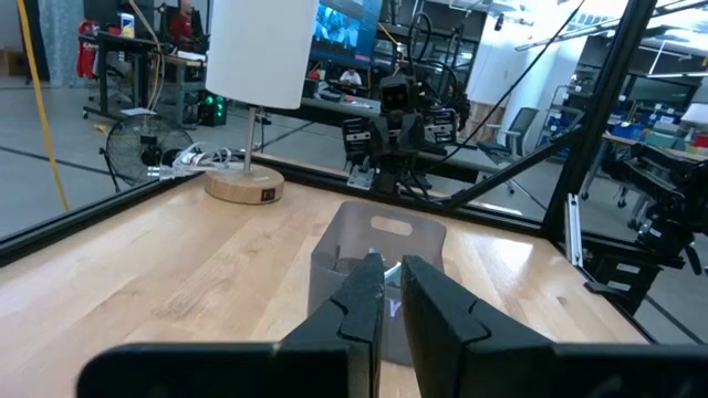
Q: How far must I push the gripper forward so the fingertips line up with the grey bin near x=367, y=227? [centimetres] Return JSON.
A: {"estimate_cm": 35.2}
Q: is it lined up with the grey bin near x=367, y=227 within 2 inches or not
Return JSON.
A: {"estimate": false}
